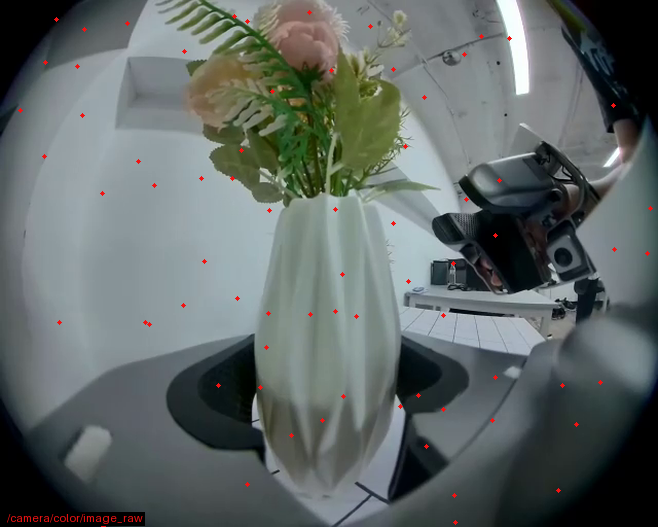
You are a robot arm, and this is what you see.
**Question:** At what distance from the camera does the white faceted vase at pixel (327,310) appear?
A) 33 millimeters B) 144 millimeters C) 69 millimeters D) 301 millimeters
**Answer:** C)

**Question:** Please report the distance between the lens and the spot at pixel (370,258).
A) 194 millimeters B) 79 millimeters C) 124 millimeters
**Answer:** B)

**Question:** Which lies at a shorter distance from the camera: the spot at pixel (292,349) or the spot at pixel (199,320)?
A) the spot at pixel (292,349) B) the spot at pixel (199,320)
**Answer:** A)

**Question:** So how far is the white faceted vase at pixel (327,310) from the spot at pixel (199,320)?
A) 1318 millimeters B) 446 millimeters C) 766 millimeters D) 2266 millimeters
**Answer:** B)

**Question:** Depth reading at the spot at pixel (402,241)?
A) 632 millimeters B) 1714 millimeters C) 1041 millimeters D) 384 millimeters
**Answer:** C)

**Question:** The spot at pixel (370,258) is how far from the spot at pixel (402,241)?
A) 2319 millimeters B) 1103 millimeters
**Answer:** B)

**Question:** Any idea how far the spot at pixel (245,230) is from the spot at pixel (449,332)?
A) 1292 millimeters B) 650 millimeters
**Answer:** B)

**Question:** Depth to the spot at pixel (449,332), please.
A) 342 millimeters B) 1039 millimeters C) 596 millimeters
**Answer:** A)

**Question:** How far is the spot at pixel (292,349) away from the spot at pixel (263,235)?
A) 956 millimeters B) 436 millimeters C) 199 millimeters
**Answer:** B)

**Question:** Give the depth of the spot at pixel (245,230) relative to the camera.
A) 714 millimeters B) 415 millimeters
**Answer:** B)

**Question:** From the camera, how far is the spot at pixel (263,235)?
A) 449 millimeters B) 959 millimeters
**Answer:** A)

